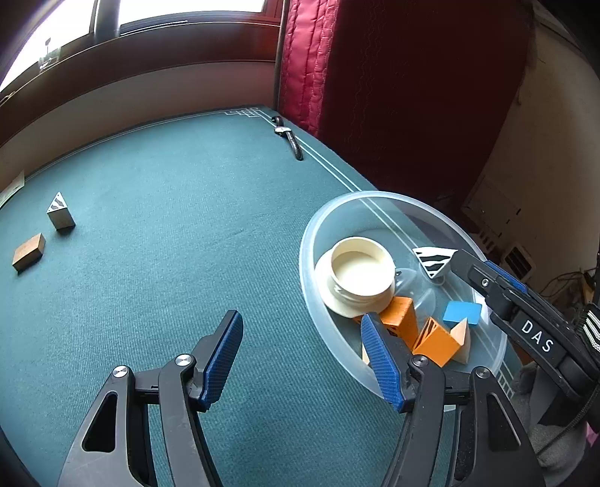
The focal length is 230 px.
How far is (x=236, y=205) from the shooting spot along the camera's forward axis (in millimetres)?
238

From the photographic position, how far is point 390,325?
15.0 centimetres

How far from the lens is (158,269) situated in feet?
0.561

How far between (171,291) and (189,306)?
2.1 centimetres

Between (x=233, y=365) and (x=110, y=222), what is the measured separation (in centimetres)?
20.4

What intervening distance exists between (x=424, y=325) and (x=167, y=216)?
0.895 ft

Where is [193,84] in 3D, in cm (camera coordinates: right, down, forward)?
(-24.8, -39.2, 38.7)

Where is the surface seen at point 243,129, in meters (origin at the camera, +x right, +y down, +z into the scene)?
(-0.106, -0.229, 0.373)

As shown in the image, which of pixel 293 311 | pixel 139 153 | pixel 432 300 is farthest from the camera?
pixel 139 153

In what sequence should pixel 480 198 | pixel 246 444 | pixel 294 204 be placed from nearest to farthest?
pixel 246 444 < pixel 294 204 < pixel 480 198

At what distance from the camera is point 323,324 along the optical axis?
13.5 cm

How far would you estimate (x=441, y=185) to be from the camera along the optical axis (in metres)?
0.908

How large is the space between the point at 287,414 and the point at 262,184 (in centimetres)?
24.1

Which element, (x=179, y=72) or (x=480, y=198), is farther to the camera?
(x=480, y=198)

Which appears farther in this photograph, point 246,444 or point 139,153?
point 139,153

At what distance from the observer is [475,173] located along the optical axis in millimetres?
1253

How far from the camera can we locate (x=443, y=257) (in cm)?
19.9

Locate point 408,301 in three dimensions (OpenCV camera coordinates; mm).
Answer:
(83, 37, 160)

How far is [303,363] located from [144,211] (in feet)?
0.727

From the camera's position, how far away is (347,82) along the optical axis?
0.329 m

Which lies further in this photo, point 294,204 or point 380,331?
point 294,204

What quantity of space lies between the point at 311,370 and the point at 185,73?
0.598 metres

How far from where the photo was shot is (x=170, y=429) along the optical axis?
42 millimetres
